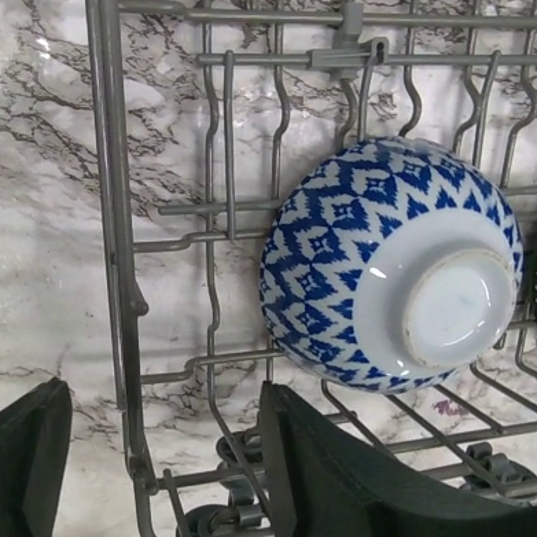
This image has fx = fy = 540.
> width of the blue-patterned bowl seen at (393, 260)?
roughly 3.8 in
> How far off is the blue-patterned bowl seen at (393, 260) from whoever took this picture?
roughly 7.6 in
